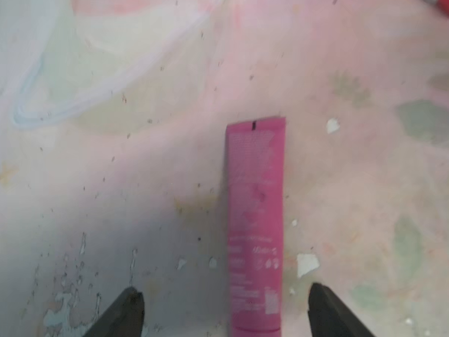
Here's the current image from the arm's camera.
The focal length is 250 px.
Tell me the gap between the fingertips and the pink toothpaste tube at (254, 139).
10.4 centimetres
